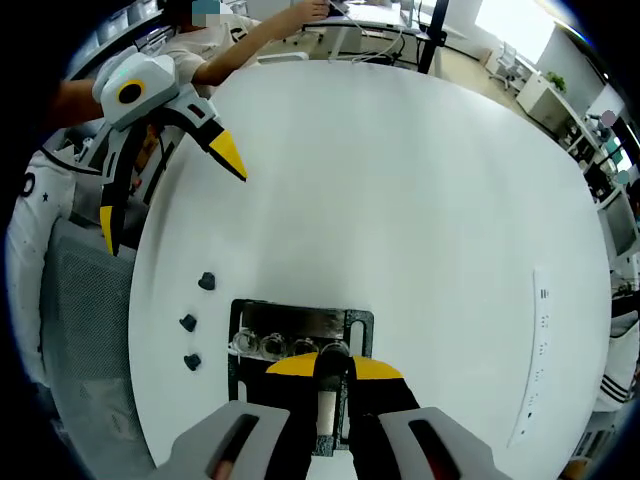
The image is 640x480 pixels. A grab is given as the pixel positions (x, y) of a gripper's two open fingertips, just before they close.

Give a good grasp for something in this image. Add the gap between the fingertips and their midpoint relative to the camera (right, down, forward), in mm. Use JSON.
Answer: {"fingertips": [[178, 337], [204, 304]], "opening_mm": 56, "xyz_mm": [-152, 74, 187]}

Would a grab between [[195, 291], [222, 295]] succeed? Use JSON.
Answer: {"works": false, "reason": "slips"}

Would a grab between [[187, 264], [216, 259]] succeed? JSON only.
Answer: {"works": false, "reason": "misses"}

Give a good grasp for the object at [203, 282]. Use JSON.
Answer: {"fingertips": [[208, 263], [210, 300]]}

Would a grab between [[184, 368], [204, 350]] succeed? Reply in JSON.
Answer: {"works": true}

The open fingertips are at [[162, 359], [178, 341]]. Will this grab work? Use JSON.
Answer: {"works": false, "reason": "misses"}

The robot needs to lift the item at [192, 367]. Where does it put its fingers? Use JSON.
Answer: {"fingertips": [[185, 367], [205, 355]]}

